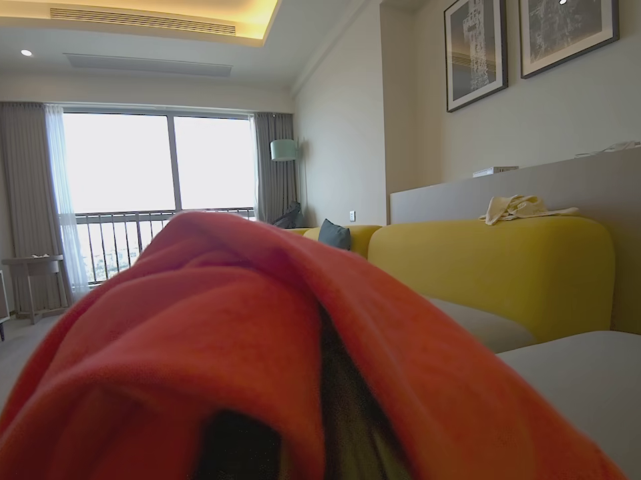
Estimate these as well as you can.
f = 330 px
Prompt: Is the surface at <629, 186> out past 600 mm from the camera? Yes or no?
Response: yes

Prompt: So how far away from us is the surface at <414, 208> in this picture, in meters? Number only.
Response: 1.907

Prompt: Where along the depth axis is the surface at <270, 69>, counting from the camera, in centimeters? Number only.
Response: 331.5

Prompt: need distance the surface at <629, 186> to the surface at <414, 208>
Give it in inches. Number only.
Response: 39.0

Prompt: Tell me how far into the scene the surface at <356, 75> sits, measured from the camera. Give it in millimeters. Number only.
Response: 2524

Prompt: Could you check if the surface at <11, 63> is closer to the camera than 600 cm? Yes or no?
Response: yes

